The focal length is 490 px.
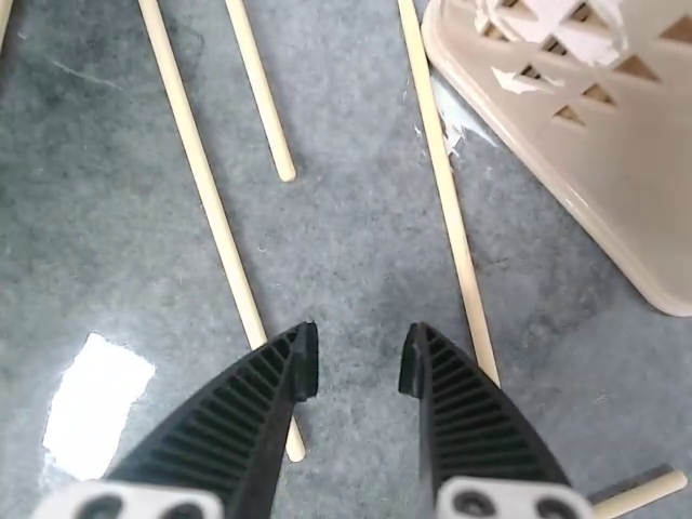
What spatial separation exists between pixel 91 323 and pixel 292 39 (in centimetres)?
12.2

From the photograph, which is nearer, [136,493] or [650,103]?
[136,493]

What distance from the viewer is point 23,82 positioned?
172mm

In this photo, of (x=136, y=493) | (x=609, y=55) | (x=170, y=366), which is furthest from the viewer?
(x=170, y=366)

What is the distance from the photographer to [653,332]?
0.574 feet

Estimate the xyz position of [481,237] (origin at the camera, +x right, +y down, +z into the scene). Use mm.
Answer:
(45, -8, 175)

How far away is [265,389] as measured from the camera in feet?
0.34

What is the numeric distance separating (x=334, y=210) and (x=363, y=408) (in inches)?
2.78

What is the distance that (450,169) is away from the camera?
17.5cm

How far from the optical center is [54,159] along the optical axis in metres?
0.17

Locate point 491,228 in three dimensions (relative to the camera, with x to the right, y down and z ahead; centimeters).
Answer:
(4.8, -1.1, 17.5)

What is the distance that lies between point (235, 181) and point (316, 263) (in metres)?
0.04

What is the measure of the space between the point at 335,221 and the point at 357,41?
6.5cm

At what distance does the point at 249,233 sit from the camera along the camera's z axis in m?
0.17

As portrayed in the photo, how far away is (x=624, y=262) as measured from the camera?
172 mm

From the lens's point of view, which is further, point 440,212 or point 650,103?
point 440,212

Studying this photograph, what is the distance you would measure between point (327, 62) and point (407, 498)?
15.7cm

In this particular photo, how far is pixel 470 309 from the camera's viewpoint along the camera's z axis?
0.17 meters

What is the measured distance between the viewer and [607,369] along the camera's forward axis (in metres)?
0.17

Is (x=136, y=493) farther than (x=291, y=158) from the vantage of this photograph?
No

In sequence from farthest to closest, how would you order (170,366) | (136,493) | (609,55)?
(170,366) → (609,55) → (136,493)

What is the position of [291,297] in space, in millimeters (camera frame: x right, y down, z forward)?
(-23, 13, 172)

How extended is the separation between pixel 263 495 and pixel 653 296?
0.15m
